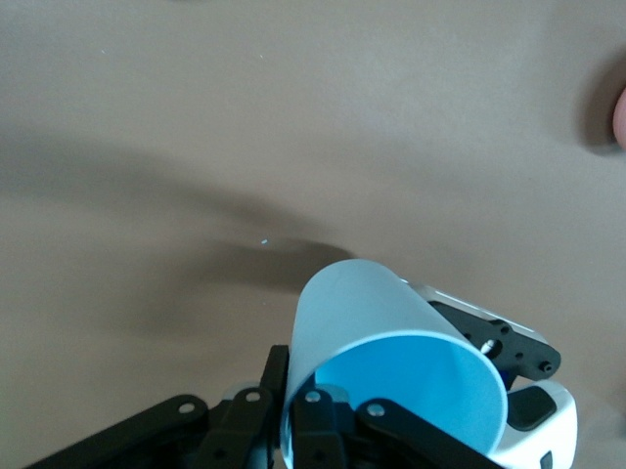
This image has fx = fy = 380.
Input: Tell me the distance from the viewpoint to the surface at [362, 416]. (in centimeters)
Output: 10.8
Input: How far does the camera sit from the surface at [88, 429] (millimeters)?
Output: 512
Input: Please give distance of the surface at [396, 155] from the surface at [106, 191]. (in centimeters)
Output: 32.1
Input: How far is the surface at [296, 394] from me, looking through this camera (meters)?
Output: 0.122
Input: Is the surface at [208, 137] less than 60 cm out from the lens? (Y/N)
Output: Y.
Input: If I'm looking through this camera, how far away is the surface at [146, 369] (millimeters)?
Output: 493
